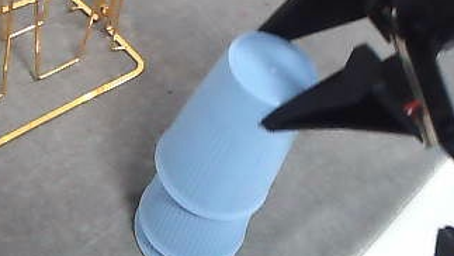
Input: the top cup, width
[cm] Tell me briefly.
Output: Something like 6.6 centimetres.
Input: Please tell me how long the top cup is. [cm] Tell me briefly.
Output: Maybe 12.7 centimetres.
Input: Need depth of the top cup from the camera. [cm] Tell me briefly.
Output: Roughly 36.4 centimetres from the viewpoint.
